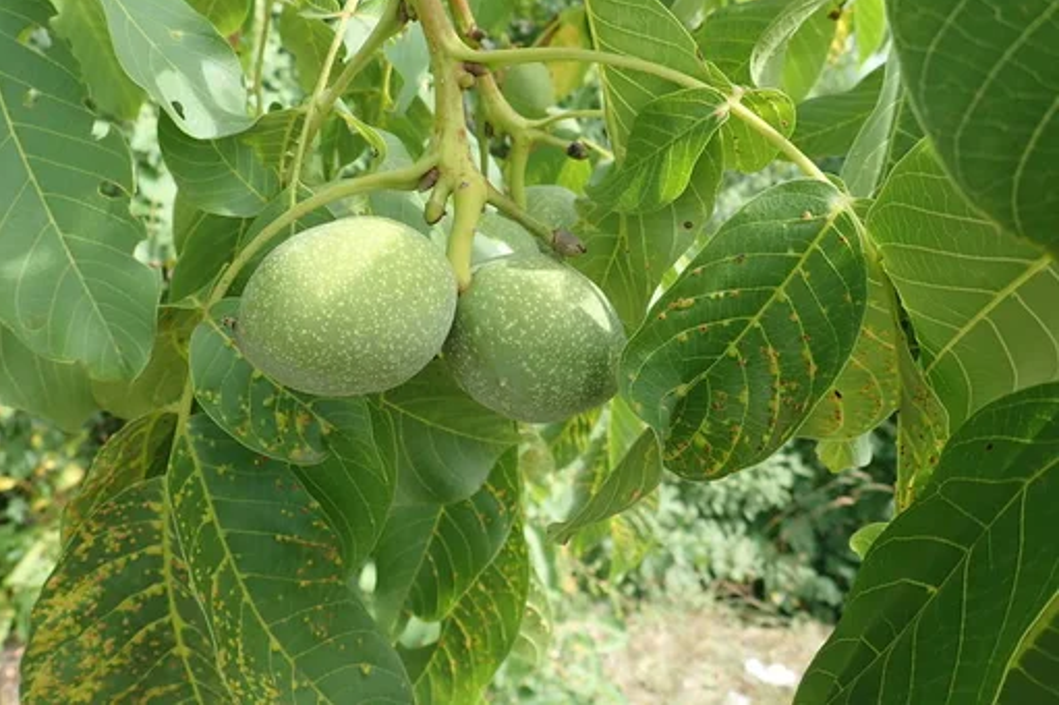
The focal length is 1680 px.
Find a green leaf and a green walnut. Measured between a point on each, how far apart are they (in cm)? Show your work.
Green leaf: at (25, 175), depth ≈ 40.4 cm
Green walnut: at (347, 307), depth ≈ 36.2 cm
Difference in the image plane ≈ 8.5 cm
Depth difference = 40.4 − 36.2 = 4.2 cm
Distance = √(difference in the image plane² + depth difference²) = √(8.5² + 4.2²) = 9.5 cm
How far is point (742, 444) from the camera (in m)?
0.35
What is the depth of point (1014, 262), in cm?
34.0
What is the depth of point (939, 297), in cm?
35.0
